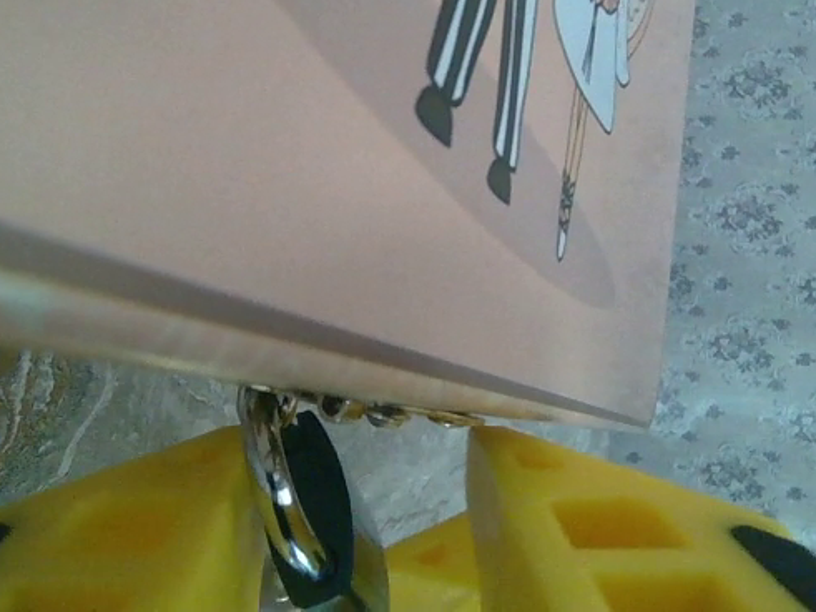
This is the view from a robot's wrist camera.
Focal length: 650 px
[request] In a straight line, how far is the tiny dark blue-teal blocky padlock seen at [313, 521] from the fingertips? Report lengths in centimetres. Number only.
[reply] 1.2
